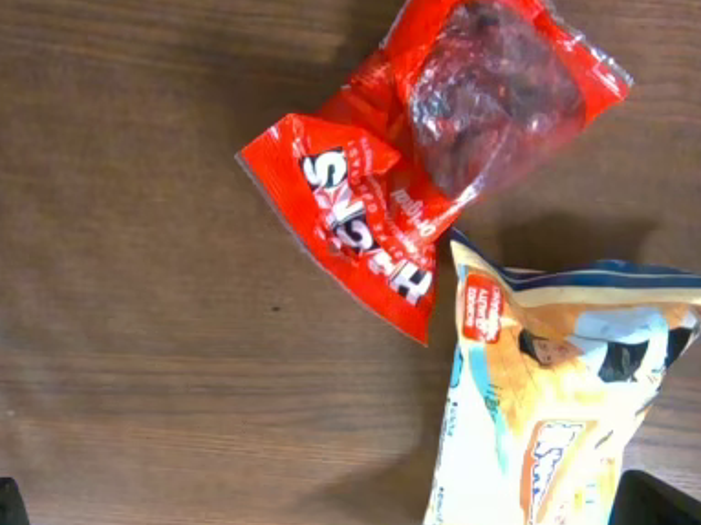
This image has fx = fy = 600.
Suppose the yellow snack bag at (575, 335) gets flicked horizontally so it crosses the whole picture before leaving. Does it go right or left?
left
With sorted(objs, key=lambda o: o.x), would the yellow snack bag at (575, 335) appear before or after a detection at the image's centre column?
after
